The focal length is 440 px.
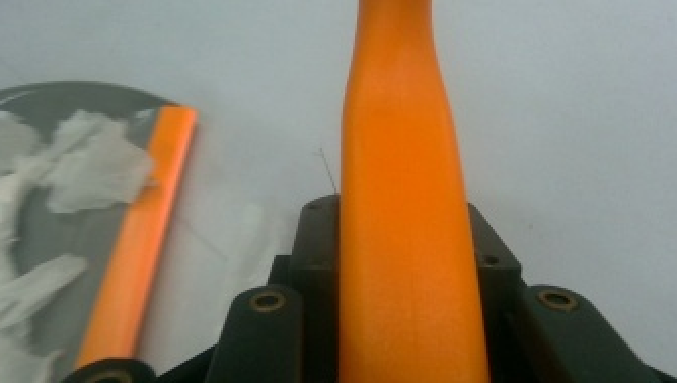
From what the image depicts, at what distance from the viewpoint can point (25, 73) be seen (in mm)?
286

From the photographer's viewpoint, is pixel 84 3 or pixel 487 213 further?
pixel 84 3

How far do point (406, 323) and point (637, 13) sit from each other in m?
0.240

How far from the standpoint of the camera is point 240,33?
10.61 inches

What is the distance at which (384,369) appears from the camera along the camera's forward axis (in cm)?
6.6

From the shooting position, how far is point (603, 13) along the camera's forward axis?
0.229 m

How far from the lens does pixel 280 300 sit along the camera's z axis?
2.85 inches

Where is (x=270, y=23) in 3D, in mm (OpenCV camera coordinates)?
(-41, -101, 269)

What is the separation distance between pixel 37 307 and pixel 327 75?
17.7cm

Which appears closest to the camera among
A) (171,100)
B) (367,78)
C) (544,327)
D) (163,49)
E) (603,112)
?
(544,327)

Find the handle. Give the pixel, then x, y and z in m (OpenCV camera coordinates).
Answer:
[404,167], at (0.013, -0.005, 0.084)

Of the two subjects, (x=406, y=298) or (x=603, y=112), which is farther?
(x=603, y=112)

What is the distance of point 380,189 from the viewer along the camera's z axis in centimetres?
8.2

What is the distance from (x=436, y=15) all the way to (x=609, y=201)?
5.43 inches

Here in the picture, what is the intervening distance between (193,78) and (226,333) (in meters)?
0.220

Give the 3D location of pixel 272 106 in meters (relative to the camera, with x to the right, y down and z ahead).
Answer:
(-0.034, -0.044, 0.233)

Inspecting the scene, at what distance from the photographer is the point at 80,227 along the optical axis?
8.39 inches

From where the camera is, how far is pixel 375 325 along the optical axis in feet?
0.227
